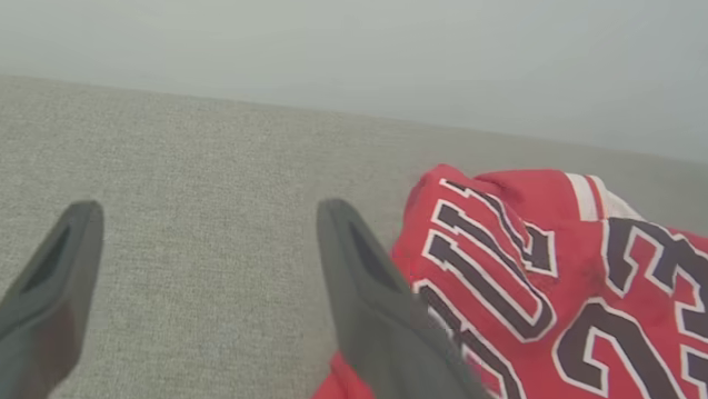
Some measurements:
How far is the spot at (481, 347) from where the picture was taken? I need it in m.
0.225 metres
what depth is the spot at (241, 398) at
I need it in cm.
21.7 centimetres
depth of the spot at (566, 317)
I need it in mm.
239 millimetres
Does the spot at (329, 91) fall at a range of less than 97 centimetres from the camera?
Yes
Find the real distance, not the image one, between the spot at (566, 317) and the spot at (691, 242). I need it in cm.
8.2 centimetres
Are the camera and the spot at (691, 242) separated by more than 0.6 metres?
No
